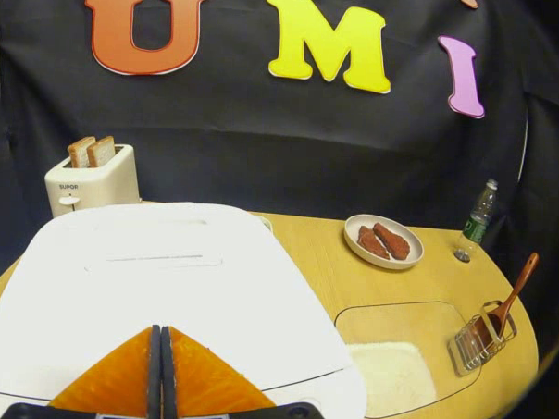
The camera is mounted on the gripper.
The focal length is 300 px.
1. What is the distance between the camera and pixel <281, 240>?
Roughly 61.5 centimeters.
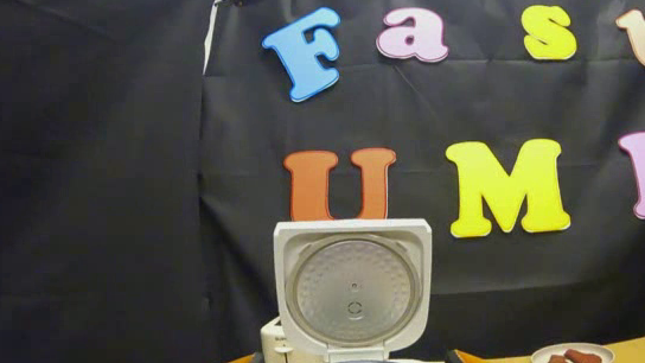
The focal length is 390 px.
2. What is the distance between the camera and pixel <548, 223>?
Roughly 89.9 centimeters.
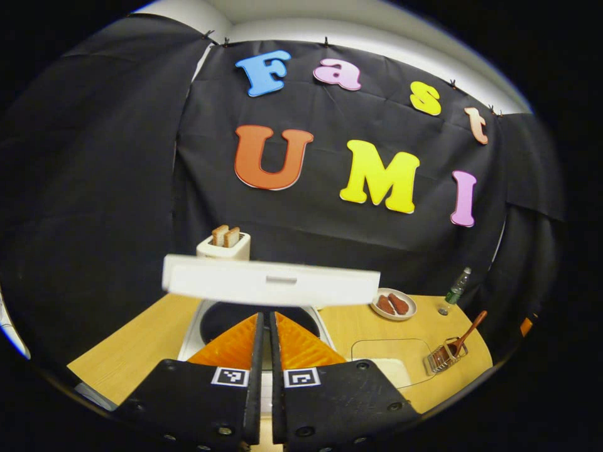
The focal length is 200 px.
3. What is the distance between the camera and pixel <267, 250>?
Roughly 83.9 centimeters.
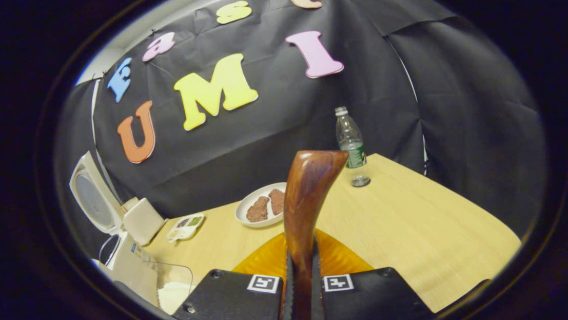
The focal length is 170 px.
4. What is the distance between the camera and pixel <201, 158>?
Roughly 63.8 centimeters.
